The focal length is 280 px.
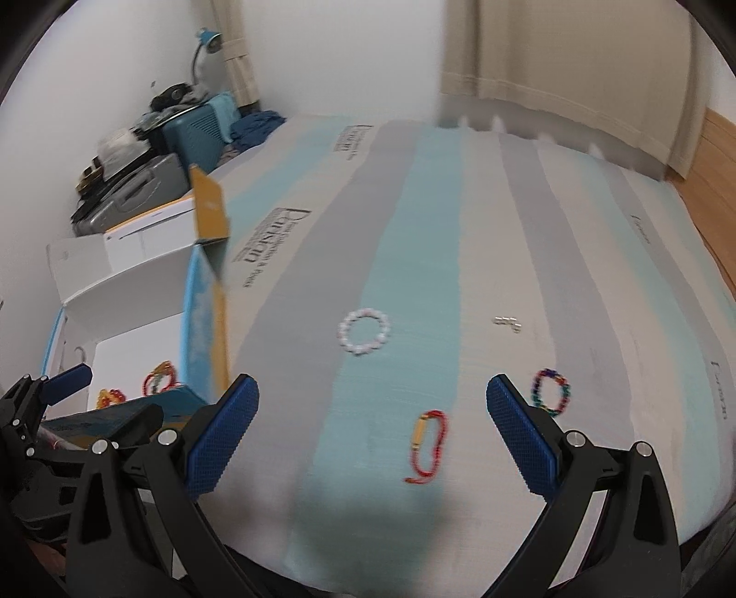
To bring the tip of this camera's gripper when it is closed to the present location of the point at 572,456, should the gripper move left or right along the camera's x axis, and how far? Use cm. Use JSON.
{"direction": "right", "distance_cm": 5.4}

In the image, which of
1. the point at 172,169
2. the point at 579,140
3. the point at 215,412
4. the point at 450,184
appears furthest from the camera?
the point at 579,140

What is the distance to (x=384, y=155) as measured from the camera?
0.813 metres

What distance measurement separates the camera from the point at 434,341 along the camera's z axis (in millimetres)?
373

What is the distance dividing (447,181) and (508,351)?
1.678 ft

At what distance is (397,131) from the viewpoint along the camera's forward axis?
911 mm

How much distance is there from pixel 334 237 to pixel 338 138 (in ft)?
1.942

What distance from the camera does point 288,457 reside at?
275 mm

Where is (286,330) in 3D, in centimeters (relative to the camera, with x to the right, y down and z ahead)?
(-12.7, 4.4, 38.9)

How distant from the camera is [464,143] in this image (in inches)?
33.54

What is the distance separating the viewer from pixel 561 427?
27.4cm

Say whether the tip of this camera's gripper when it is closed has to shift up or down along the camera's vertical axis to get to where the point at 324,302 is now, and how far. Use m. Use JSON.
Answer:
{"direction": "up", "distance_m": 0.032}

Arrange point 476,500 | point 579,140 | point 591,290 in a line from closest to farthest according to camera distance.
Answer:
1. point 476,500
2. point 591,290
3. point 579,140

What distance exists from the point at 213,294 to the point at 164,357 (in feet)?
0.449

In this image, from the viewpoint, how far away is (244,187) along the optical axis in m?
0.727

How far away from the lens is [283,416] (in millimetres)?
308

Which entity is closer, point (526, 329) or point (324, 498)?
point (324, 498)

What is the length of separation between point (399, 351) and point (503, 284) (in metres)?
0.219

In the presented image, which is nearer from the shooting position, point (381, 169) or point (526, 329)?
point (526, 329)

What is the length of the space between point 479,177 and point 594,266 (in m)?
0.400

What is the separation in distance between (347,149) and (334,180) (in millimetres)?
222

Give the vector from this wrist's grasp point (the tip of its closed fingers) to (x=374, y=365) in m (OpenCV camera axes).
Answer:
(-0.003, 0.046, 0.223)

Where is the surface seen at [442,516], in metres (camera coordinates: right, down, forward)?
(0.070, 0.226, 0.226)

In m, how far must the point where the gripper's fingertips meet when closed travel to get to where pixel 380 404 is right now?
0.208

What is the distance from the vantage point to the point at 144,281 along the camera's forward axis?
1.117 feet

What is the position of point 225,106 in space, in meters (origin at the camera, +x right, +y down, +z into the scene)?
(-0.632, -0.813, 0.865)

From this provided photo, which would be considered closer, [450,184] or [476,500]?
[476,500]
